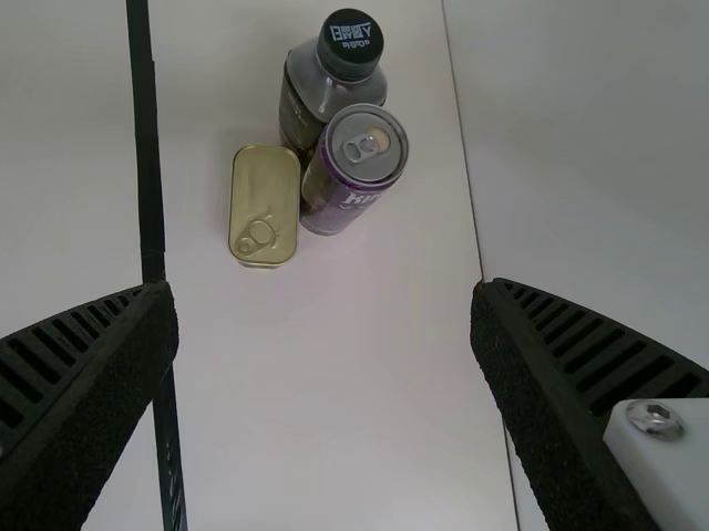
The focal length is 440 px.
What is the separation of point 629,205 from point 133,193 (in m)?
0.386

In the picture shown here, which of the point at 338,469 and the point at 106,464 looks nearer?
the point at 106,464

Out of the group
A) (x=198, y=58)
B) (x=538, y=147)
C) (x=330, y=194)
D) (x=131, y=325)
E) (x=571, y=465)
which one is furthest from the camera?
(x=198, y=58)

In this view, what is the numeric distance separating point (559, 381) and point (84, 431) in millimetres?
81

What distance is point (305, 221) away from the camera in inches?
15.39

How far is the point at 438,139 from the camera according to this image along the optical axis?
1.499 ft

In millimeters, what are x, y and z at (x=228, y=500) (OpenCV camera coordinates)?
(-106, 197, 361)

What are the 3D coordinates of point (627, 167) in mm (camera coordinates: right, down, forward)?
(179, -64, 283)

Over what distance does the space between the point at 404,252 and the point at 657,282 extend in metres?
0.214

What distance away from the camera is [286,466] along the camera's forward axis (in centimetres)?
37.6

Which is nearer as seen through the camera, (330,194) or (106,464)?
(106,464)

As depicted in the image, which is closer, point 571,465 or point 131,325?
point 571,465

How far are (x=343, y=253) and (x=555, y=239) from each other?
0.606ft

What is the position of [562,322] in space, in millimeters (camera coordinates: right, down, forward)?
(42, 12, 89)

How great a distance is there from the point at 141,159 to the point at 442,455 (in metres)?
0.387

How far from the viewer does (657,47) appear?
10.06 inches

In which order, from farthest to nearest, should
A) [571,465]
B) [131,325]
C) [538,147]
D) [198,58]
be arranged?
[198,58] > [538,147] > [131,325] > [571,465]

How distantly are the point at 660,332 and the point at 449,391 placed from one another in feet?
0.650

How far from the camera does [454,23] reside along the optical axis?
1.509 feet

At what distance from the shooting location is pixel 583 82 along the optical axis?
31.0 cm

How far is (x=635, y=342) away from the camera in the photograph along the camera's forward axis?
7.9 centimetres

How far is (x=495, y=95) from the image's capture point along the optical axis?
408 mm

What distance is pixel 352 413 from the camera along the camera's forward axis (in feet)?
1.301
